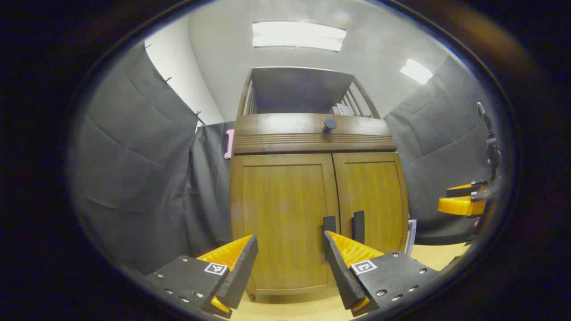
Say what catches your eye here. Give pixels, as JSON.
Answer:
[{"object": "pale floor", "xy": [308, 310]}]

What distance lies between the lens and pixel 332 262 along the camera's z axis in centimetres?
8.3

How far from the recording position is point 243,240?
4.57 inches

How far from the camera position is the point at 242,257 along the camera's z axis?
3.22 inches

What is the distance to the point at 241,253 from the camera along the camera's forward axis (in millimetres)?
89

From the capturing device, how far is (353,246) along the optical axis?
89 millimetres

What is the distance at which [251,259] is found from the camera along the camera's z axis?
4.00 inches

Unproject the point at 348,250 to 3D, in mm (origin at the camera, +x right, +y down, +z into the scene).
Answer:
(49, 78, 85)

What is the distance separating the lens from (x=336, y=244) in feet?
0.334

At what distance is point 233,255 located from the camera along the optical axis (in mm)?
83
